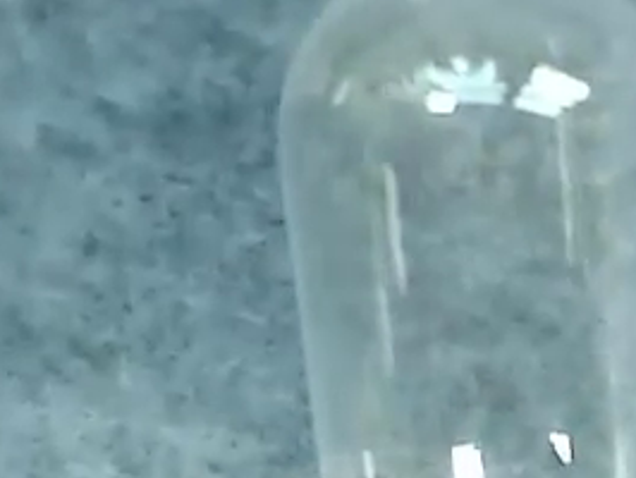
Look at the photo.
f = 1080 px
measured depth of pixel column 438, row 338	4.8 in
depth to pixel column 579, row 187	4.7 in
closer to camera (pixel column 304, row 431 vs pixel column 505, row 204)	Pixel column 505, row 204
